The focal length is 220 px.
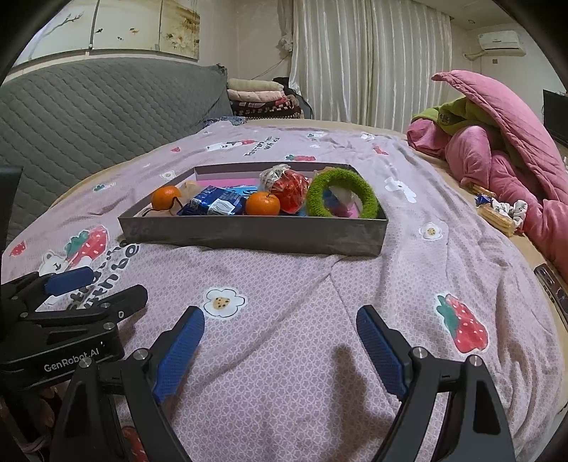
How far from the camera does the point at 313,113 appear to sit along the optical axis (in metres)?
2.366

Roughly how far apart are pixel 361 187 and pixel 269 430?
220 mm

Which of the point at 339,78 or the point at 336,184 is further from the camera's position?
the point at 339,78

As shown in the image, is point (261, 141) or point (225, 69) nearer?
point (261, 141)

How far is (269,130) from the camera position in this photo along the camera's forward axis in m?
0.854

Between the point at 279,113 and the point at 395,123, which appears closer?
the point at 279,113

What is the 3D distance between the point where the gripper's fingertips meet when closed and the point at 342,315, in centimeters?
4.7

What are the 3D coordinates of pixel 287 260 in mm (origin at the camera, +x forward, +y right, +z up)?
(195, 4, -11)

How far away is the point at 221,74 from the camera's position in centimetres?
141.1

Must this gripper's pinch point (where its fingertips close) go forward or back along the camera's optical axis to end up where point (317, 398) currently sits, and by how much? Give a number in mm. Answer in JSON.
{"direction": "back", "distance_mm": 30}

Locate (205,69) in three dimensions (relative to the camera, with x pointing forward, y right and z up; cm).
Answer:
(118.2, -59.5, 138.7)

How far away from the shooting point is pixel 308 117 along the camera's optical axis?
2283mm

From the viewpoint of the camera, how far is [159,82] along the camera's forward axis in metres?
0.782

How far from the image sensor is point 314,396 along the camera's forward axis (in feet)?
0.329

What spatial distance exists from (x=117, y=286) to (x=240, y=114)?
2056mm

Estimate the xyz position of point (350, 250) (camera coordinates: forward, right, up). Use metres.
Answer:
(0.198, 0.064, -0.001)

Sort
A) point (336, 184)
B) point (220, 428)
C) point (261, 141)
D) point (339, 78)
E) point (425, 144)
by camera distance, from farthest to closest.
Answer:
1. point (339, 78)
2. point (425, 144)
3. point (261, 141)
4. point (336, 184)
5. point (220, 428)

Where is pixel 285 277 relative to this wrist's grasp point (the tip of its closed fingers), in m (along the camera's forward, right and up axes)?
(0.049, 0.001, 0.013)

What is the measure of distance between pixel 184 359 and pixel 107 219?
327mm

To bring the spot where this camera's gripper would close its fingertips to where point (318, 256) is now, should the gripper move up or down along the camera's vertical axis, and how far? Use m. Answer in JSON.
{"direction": "up", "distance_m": 0.029}

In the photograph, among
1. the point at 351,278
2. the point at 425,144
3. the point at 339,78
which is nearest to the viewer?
the point at 351,278

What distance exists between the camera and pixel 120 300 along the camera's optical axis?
112mm

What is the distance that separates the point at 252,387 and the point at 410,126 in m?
1.132

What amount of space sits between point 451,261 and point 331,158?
42.0cm

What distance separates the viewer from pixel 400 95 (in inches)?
75.79

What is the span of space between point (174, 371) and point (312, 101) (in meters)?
2.920

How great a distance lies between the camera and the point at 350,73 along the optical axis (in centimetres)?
192.0
